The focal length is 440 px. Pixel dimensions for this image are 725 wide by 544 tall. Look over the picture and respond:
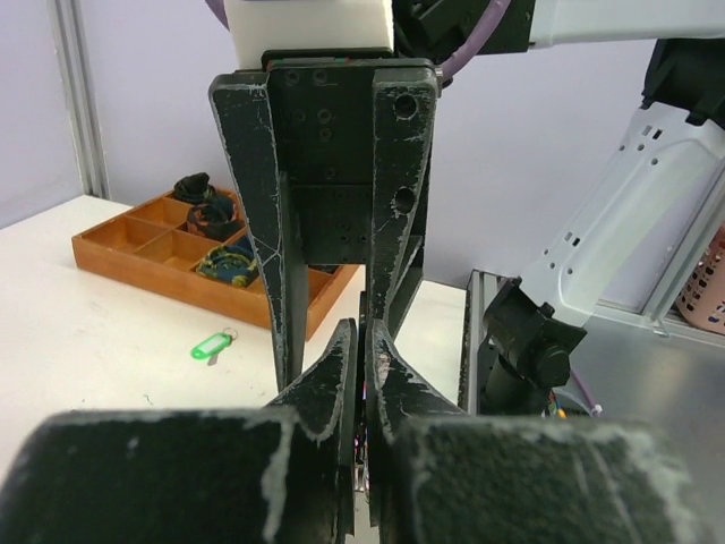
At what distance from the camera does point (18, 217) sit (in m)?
0.707

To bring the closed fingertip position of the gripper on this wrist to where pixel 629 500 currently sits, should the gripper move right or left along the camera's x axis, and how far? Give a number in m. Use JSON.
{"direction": "right", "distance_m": 0.020}

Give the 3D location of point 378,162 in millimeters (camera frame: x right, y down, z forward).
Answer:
(3, -39, 158)

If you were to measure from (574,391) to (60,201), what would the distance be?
88.2 cm

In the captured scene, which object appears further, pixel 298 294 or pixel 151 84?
pixel 151 84

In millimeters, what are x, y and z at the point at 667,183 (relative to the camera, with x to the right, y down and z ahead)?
(240, -71, 351)

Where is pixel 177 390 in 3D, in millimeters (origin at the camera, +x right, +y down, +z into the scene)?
(-199, 123, 456)

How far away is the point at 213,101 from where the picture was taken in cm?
15.0

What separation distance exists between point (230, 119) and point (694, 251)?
742mm

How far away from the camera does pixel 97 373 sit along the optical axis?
1.500 feet

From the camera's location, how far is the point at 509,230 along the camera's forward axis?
729 mm

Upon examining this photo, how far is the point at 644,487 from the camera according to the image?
0.099 feet

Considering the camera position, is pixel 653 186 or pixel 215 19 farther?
pixel 215 19

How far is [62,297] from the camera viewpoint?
551mm

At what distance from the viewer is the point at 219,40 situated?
0.682 metres

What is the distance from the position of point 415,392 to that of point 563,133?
65.9cm

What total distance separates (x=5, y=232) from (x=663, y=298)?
102.5 cm

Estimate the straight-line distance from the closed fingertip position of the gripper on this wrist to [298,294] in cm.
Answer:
4.3

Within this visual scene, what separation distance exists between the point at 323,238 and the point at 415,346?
0.399m

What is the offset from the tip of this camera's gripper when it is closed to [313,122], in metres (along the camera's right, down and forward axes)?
(-0.019, -0.075, 0.018)

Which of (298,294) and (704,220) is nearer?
(298,294)

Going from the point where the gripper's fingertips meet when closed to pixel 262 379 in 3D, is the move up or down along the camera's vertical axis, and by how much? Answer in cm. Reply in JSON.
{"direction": "down", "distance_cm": 10.0}

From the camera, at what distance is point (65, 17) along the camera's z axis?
694 millimetres

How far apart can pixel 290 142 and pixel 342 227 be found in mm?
45

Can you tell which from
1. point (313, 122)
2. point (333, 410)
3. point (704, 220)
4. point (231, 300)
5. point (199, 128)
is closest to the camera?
point (333, 410)

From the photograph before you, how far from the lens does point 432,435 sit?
33mm

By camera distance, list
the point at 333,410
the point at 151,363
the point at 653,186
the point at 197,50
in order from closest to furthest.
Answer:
the point at 333,410 → the point at 653,186 → the point at 151,363 → the point at 197,50
